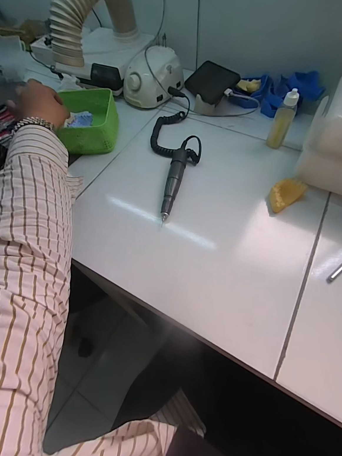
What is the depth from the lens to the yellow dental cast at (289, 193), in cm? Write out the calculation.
Edges: (270, 209), (306, 185)
Real span parallel to the image plane ~ 7.5 cm
Span in pixels = sqrt((306 - 270)**2 + (209 - 185)**2) = 43 px
Focal length ~ 220 px
Distance = focal length * real span / span in pixels = 220 * 7.5 / 43 = 38.4 cm
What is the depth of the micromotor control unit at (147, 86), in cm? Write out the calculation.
Edges: (153, 45), (153, 108)
Real span parallel to the image plane ~ 15.1 cm
Span in pixels = 108 - 45 = 63 px
Distance = focal length * real span / span in pixels = 220 * 15.1 / 63 = 52.7 cm
